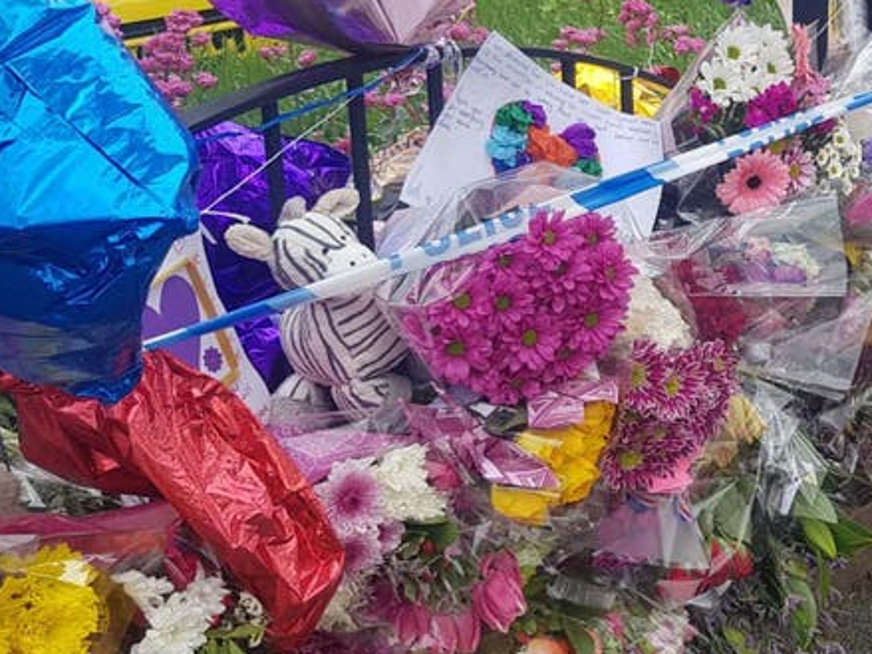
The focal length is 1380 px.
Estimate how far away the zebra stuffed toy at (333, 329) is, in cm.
204.5
